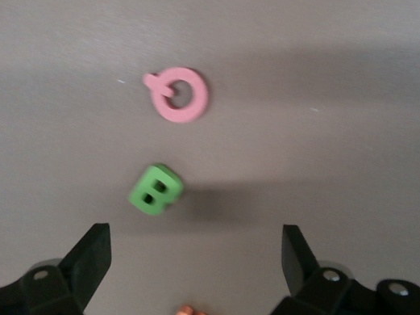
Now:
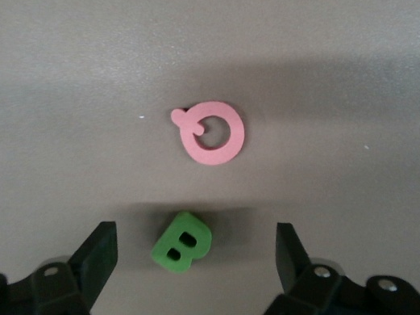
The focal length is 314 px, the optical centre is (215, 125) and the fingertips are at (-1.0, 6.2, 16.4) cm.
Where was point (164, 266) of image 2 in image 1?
[139, 207]
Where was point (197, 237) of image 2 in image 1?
[168, 185]
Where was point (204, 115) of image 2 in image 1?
[171, 79]
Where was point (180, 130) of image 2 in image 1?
[152, 92]
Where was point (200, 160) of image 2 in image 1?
[168, 118]
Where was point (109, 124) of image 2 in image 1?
[93, 87]
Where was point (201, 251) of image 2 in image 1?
[171, 196]
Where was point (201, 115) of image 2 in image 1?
[168, 78]
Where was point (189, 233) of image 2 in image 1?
[161, 180]
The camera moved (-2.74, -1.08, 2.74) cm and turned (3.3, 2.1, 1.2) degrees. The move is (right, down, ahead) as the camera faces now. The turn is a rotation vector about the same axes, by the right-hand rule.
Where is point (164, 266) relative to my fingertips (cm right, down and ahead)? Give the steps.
Same point in image 1: (139, 207)
Lens distortion: small
With the camera's turn undone = (139, 207) rotated by (-3.3, -2.1, -1.2) degrees = (127, 229)
Shift in x = 127 − 164 = -37 px
Pixels from centre = 127 − 215 = -88 px
Depth = (focal length × move right − pixels from centre × move ahead) / shift = (314 × (-2.74) − (-88) × 2.74) / (-37) = (-860.36 − (-241.12)) / (-37) = -619.24 / (-37) = 16.7 cm
Right of the camera = (x − centre x) × depth / focal length = (164 − 215) × 16.7 / 314 = -2.7 cm
Down from the camera = (y − centre y) × depth / focal length = (266 − 125) × 16.7 / 314 = 7.5 cm
From the fingertips = (right, down, depth) − fingertips = (-2.7, 7.5, 16.7) − (-1.0, 6.2, 16.4) = (-1.7, 1.3, 0.3) cm
Between the fingers? maybe
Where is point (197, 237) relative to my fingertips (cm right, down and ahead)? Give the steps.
Same point in image 1: (168, 185)
Lens distortion: small
With the camera's turn undone = (168, 185) rotated by (-3.3, -2.1, -1.2) degrees = (157, 206)
Shift in x = 157 − 197 = -40 px
Pixels from centre = 157 − 215 = -58 px
Depth = (focal length × move right − pixels from centre × move ahead) / shift = (314 × (-2.74) − (-58) × 2.74) / (-40) = (-860.36 − (-158.92)) / (-40) = -701.44 / (-40) = 17.5 cm
Right of the camera = (x − centre x) × depth / focal length = (197 − 215) × 17.5 / 314 = -1.0 cm
Down from the camera = (y − centre y) × depth / focal length = (237 − 125) × 17.5 / 314 = 6.2 cm
From the fingertips = (right, down, depth) − fingertips = (-1.0, 6.2, 17.5) − (-1.0, 6.2, 16.4) = (0.0, 0.0, 1.1) cm
Between the fingers? maybe
